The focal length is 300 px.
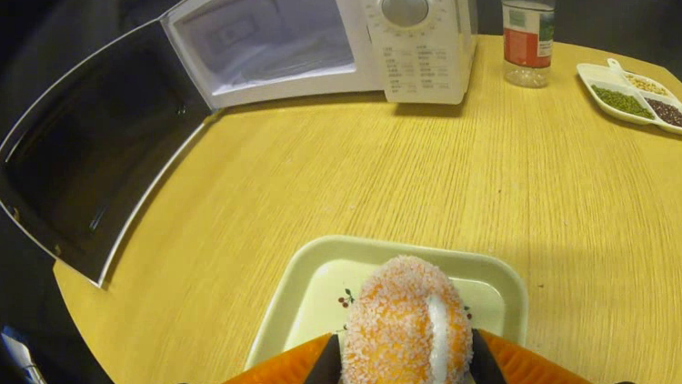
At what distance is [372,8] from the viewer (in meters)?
0.204

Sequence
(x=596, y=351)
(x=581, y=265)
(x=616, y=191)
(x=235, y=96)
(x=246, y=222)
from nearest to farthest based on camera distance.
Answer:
(x=596, y=351), (x=581, y=265), (x=616, y=191), (x=246, y=222), (x=235, y=96)

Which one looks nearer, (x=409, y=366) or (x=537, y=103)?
(x=409, y=366)

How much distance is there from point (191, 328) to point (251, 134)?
0.264m

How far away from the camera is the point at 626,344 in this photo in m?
0.080

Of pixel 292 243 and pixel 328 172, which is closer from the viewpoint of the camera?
pixel 292 243

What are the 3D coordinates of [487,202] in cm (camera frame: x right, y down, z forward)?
(10.3, 0.7, 18.6)

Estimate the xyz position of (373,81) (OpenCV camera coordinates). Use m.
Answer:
(0.030, -0.138, 0.298)

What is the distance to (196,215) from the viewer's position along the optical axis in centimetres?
28.1

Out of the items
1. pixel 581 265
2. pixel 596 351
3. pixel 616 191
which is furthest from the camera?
pixel 616 191

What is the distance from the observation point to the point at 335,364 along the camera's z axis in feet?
0.384

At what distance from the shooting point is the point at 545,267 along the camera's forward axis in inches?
5.44

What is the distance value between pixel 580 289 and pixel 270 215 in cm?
23.9

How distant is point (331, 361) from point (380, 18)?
0.913 feet

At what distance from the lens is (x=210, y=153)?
36.5 cm

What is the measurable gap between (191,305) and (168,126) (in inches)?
11.55

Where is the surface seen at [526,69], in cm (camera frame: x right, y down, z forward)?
(20.4, -17.2, 26.2)

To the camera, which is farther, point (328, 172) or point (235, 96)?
point (235, 96)

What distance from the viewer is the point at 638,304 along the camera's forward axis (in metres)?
0.092

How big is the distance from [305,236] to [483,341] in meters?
0.148

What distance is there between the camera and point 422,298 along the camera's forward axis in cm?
11.2

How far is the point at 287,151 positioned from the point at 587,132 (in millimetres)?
308

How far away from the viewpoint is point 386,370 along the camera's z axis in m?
0.096
